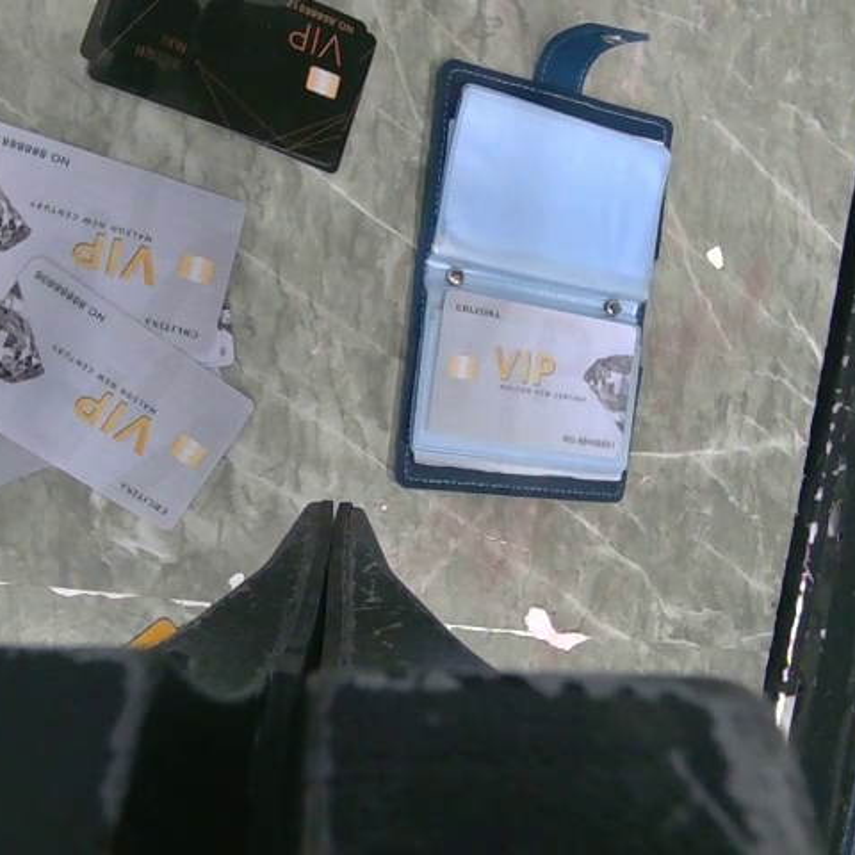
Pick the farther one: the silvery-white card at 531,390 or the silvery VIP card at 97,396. The silvery-white card is deeper.
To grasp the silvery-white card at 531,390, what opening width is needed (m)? It measures about 0.056 m.
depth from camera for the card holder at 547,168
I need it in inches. Approximately 11.5 in.
